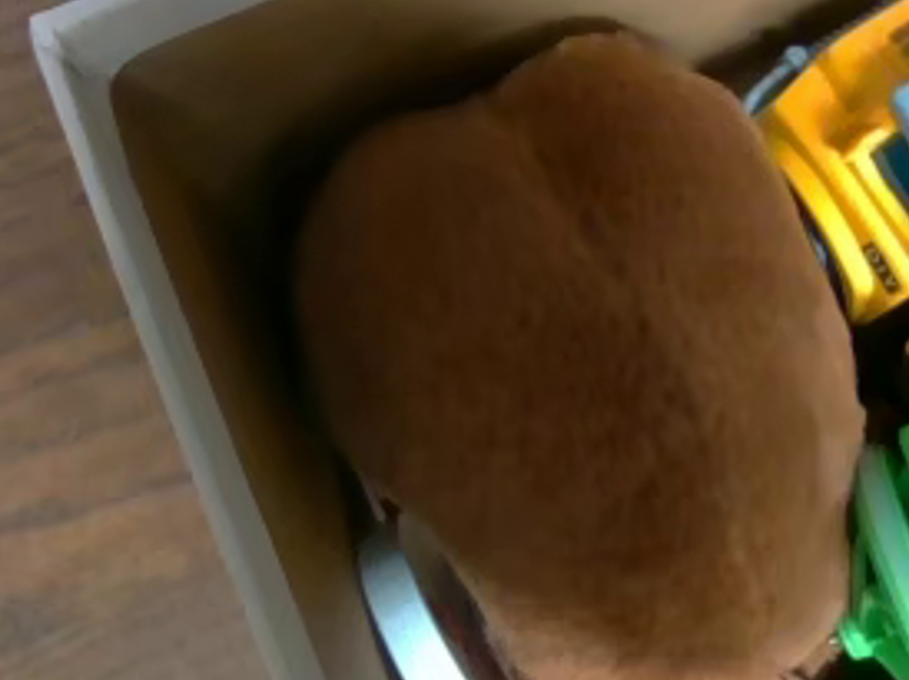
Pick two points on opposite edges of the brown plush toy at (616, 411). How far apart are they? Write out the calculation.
Actual size: about 6.5 cm
Edge pixels: (404, 508), (839, 311)
Apparent size = sqrt((839 - 404)^2 + (508 - 311)^2) = 478 px
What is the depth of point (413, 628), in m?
0.156
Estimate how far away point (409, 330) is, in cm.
13.6
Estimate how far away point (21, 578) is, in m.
0.213
